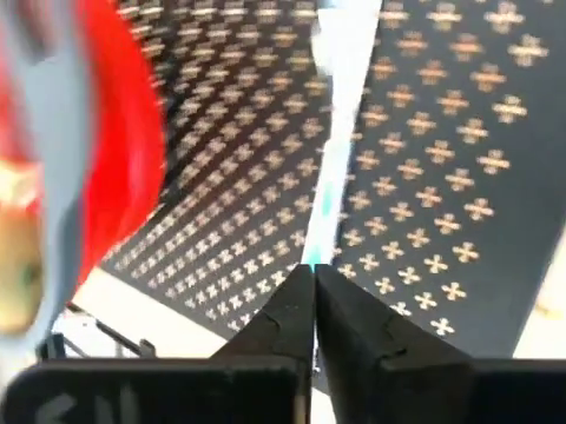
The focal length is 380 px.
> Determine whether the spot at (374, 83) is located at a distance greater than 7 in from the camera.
No
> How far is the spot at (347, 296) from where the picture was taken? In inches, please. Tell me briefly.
Relative to the camera, the spot at (347, 296) sits at a depth of 3.2 in.
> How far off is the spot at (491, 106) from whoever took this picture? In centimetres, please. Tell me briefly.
The spot at (491, 106) has a depth from the camera of 11.5 cm.
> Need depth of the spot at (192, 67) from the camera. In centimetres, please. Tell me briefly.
The spot at (192, 67) appears at a camera distance of 17.0 cm.
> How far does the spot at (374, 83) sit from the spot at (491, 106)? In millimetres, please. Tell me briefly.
The estimated distance from the spot at (374, 83) to the spot at (491, 106) is 37 mm.
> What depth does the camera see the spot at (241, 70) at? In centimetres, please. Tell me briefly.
Relative to the camera, the spot at (241, 70) sits at a depth of 15.7 cm.
